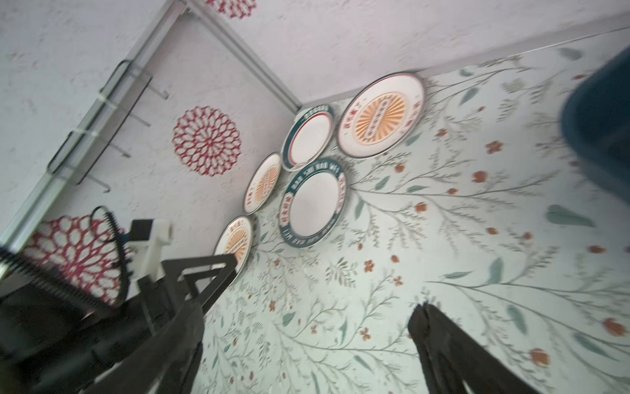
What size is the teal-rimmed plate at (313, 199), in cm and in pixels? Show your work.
True size ≈ 18.1 cm
Edges: (291, 245), (334, 160)
Size in pixels = sqrt((334 - 291)^2 + (245 - 160)^2) = 95 px
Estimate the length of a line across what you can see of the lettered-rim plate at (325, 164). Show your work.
True size ≈ 18.0 cm
Edges: (288, 244), (336, 161)
Size in pixels = sqrt((336 - 288)^2 + (244 - 161)^2) = 96 px
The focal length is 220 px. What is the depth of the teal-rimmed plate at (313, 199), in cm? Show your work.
Depth = focal length * true size / size in pixels = 220 * 18.1 / 95 = 41.9 cm
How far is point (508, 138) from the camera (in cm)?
26.5
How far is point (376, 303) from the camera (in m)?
0.29
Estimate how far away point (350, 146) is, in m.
0.44
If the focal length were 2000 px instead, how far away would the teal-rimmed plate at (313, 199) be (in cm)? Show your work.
Depth = focal length * true size / size in pixels = 2000 * 18.1 / 95 = 381.1 cm
